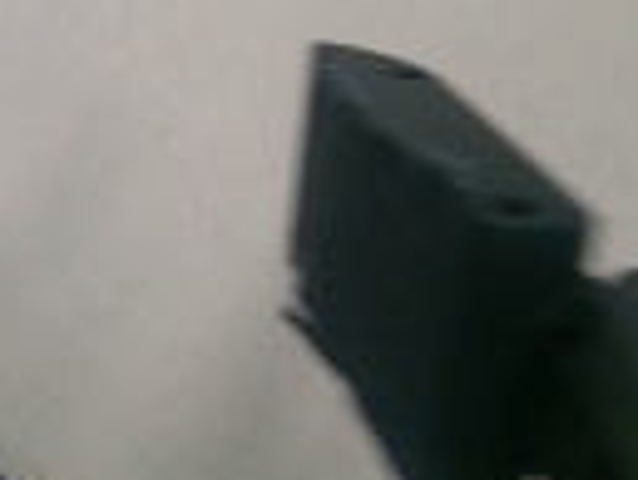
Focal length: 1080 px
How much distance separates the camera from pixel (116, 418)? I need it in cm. 14.4 centimeters
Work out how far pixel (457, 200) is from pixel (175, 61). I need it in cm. 7.8 centimeters
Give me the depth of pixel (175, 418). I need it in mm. 146 millimeters
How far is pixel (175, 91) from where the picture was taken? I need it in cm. 15.6 centimeters
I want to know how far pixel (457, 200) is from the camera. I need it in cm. 8.8 centimeters
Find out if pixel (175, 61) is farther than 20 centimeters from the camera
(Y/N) N
